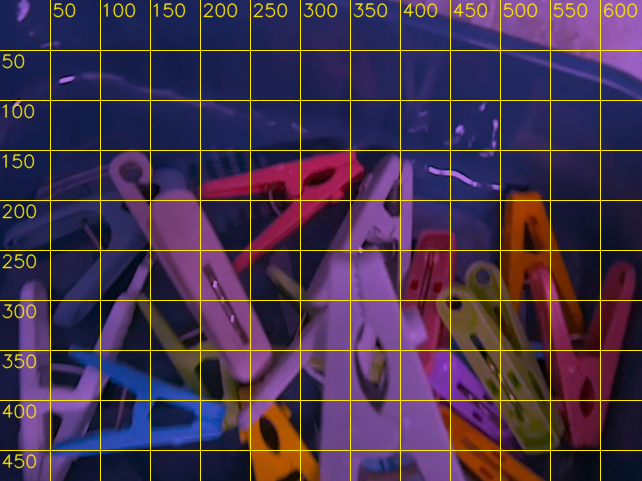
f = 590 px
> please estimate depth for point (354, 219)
19.0 centimetres
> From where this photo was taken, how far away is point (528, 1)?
23.4 centimetres
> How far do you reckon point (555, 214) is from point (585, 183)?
1.6 centimetres
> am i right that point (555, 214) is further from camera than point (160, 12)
yes
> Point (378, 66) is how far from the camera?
17.8 centimetres
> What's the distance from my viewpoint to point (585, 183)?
19.6 centimetres
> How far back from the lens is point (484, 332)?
18.1 centimetres
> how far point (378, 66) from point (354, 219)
4.5 centimetres
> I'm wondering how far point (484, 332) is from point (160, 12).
13.6 centimetres
